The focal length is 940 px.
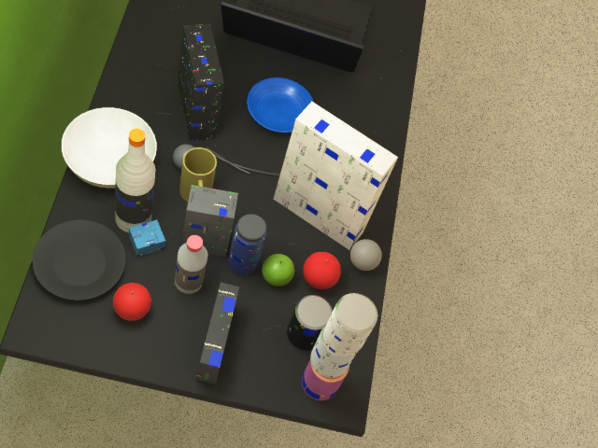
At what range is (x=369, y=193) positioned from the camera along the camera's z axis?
185.1 cm

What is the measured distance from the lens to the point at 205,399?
1.836 m

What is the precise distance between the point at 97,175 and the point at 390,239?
0.647 metres

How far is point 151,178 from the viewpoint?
71.82 inches

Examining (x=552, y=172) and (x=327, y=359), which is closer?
(x=327, y=359)

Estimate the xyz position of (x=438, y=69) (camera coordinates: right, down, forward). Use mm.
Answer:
(503, -557, 3403)

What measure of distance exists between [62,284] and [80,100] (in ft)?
3.331

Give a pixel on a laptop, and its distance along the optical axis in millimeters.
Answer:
[300, 39], 2153 millimeters

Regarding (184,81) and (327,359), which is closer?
(327,359)

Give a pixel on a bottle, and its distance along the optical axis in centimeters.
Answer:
[135, 184], 180.9 centimeters

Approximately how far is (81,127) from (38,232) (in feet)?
2.248

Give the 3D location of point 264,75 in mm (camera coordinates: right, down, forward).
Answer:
(-81, -354, 2241)

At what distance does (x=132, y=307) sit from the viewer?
5.969ft

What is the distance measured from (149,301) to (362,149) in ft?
1.669

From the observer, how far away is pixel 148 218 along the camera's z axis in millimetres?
1948

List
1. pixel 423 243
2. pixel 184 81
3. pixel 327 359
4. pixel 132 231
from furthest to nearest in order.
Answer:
1. pixel 423 243
2. pixel 184 81
3. pixel 132 231
4. pixel 327 359

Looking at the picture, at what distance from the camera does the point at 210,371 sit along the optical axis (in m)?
1.786

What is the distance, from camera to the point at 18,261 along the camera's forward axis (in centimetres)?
245.7

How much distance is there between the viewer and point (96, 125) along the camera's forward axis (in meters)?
2.049
